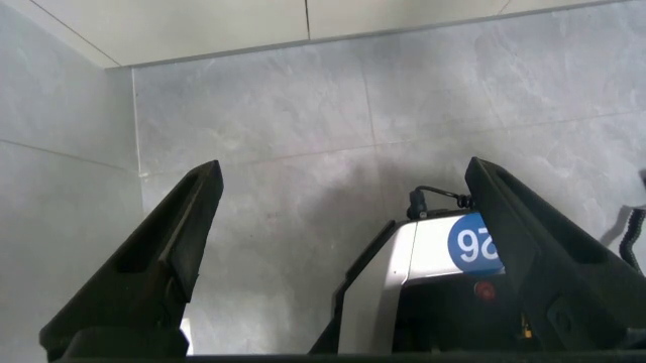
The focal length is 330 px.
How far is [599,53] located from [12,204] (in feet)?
3.884

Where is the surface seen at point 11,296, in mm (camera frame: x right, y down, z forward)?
(-403, 146, 420)

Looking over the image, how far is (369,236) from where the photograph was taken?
2.375 ft

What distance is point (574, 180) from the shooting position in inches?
29.22

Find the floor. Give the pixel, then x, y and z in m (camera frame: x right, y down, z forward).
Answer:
[302,111], at (-0.043, -0.170, 0.750)

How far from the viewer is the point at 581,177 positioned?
2.437 ft

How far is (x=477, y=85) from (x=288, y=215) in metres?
0.532

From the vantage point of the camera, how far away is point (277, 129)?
0.747 metres

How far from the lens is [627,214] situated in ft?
2.405

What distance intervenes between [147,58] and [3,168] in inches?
12.14

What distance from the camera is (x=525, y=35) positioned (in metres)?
0.765

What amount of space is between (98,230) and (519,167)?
88.2 centimetres

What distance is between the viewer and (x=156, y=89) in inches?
29.57

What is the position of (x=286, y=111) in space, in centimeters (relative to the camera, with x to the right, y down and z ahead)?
(-8.0, -17.0, 75.0)

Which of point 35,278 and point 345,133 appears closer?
point 35,278

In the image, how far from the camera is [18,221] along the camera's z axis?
44.6cm

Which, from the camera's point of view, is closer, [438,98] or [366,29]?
[366,29]

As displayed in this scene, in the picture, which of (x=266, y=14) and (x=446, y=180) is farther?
(x=446, y=180)
